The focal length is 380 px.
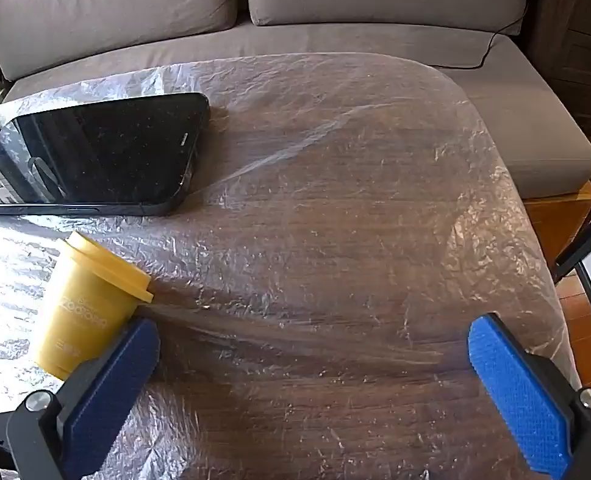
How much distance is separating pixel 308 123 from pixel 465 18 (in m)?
1.235

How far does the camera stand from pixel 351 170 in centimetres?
15.2

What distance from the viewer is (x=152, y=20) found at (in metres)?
0.999

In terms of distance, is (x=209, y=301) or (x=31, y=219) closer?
(x=209, y=301)

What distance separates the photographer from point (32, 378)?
0.111 metres

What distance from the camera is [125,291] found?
107mm

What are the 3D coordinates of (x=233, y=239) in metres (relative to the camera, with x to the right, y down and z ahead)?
(-0.023, 0.000, 0.138)

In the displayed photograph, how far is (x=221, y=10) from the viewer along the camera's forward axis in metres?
1.009

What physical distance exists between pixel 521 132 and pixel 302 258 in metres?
0.930

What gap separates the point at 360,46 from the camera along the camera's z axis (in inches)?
38.95

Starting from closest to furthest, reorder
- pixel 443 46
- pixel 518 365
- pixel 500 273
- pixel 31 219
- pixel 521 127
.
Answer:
1. pixel 518 365
2. pixel 500 273
3. pixel 31 219
4. pixel 521 127
5. pixel 443 46

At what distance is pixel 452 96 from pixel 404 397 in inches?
6.14

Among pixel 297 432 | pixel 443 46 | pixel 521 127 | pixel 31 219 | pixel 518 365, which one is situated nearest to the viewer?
pixel 518 365

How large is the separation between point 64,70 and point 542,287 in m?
1.438

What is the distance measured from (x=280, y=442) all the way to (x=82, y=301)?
0.235 ft

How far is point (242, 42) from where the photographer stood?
3.357 ft

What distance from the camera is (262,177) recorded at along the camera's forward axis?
0.503 ft

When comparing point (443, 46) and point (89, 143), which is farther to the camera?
point (443, 46)

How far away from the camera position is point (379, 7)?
1.007 m

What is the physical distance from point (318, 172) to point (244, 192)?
0.104ft

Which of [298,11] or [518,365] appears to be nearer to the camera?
[518,365]

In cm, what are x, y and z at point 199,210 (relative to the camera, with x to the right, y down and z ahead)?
(-3.8, -1.1, 14.6)

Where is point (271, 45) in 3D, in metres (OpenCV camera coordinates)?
(-0.078, -0.570, 1.003)
